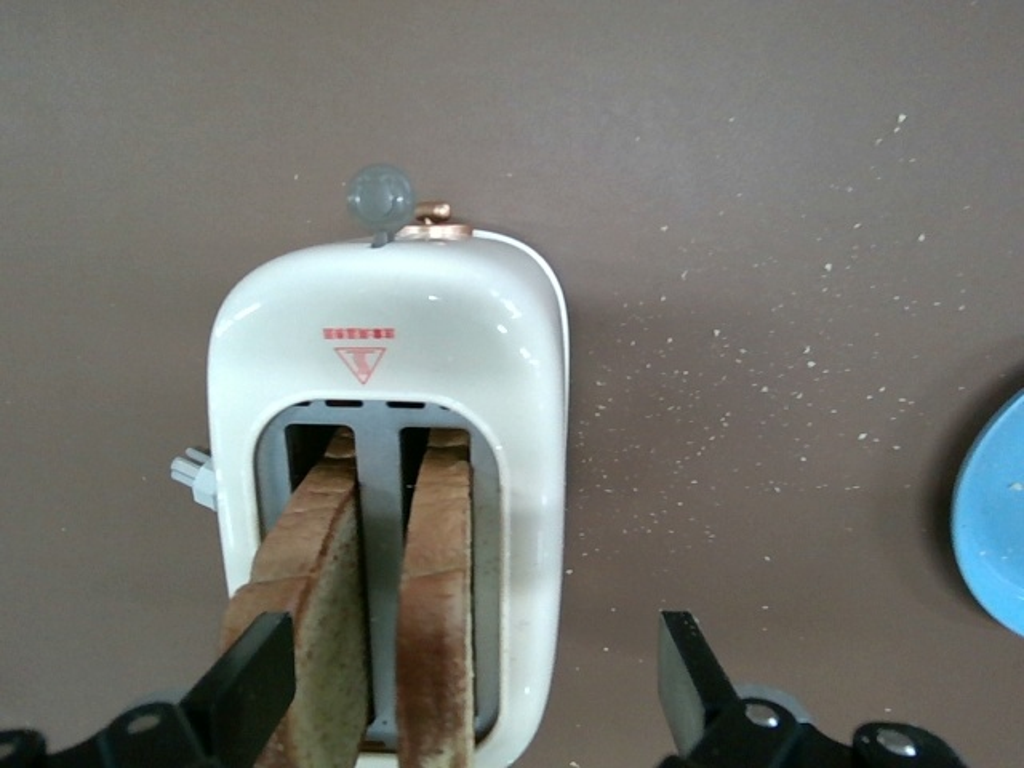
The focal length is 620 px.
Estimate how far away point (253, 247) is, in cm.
36.0
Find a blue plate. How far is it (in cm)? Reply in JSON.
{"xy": [989, 484], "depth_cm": 36.2}
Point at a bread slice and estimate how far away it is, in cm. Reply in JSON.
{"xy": [436, 600], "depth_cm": 16.4}
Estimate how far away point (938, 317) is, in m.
0.350
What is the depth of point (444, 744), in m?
0.157
